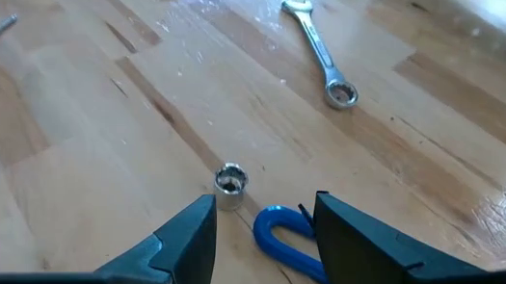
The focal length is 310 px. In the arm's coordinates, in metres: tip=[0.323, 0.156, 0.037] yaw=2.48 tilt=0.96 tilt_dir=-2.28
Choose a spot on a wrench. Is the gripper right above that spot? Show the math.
Wrench: at (340, 95)
Spot straight below the gripper: (251, 251)
Offset right in the image ≈ 0.065 m
Offset up in the image ≈ 0.112 m
Image right, in the arm's axes = (cos(yaw), sin(yaw)) = (cos(2.48), sin(2.48)) = (-0.789, 0.614)
Image up, in the arm's axes = (-sin(yaw), cos(yaw)) = (-0.614, -0.789)
Move = offset right × image right + offset up × image up = 0.065 × (-0.789, 0.614) + 0.112 × (-0.614, -0.789) = (-0.120, -0.048) m
Goal = tip + move = (0.323, 0.156) + (-0.120, -0.048) = (0.203, 0.108) m
Distance to move = √((-0.120)² + (-0.048)²) = 0.129 m
Lined up (within 0.02 m)? 0.129 ≥ 0.02, so no
